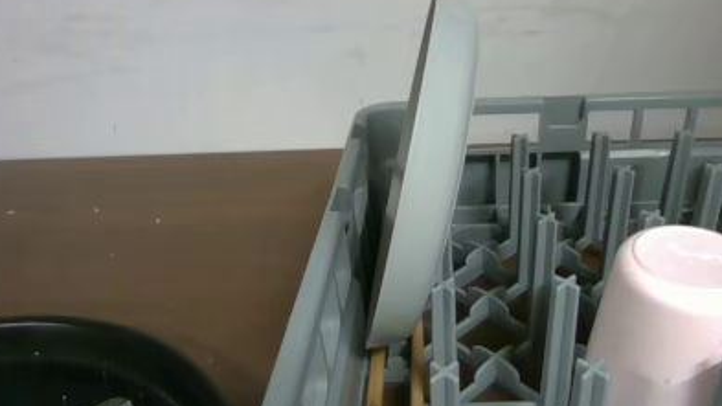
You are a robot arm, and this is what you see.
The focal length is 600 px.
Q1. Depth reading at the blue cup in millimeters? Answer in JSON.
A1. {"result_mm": null}

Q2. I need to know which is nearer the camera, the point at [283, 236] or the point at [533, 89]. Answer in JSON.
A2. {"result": "point at [283, 236]"}

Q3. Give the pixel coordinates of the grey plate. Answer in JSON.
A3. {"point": [425, 164]}

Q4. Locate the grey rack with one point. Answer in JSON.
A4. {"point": [318, 401]}

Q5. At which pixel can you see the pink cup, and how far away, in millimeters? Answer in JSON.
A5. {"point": [676, 348], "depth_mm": 209}

